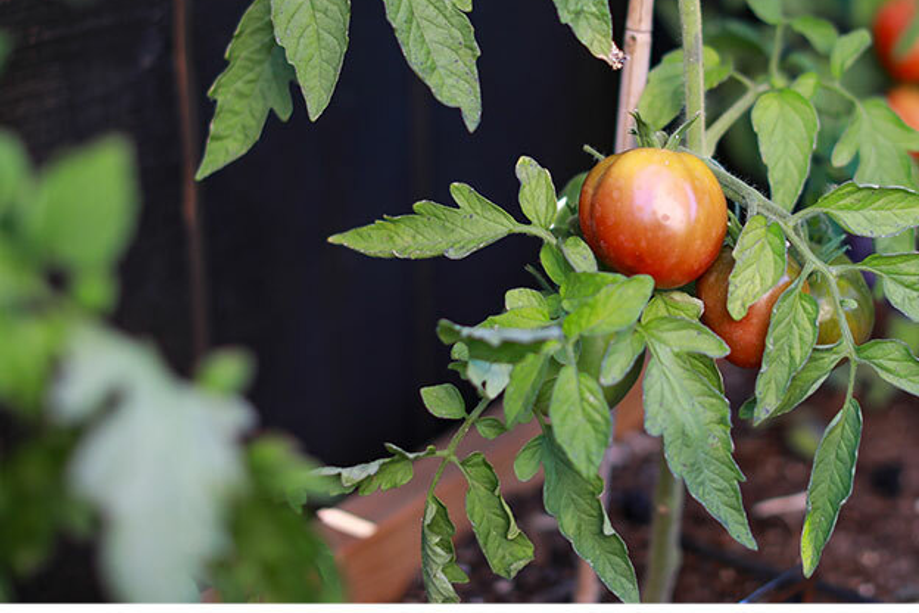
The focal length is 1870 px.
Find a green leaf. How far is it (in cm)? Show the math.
Position in the image: (149, 463)
Endpoints: (111, 333), (190, 599)
Size in the image = √((190 - 111)² + (599 - 333)²) = 277 px
True size ≈ 7.7 cm
Distance from the camera = focal length · true size / size in the image = 1870 · 7.7 / 277 = 52.0 cm
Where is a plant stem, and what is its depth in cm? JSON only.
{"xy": [695, 115], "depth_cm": 79.8}
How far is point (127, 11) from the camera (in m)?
0.93
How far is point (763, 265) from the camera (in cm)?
73.9
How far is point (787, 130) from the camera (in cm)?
82.0
